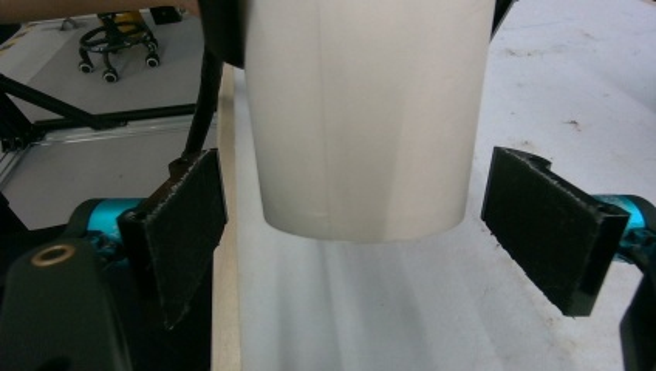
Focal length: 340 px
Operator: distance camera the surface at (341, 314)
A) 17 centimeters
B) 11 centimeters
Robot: A
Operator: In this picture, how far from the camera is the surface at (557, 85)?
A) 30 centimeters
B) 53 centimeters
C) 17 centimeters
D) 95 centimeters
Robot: A
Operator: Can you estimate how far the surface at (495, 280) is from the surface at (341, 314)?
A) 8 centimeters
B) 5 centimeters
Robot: A
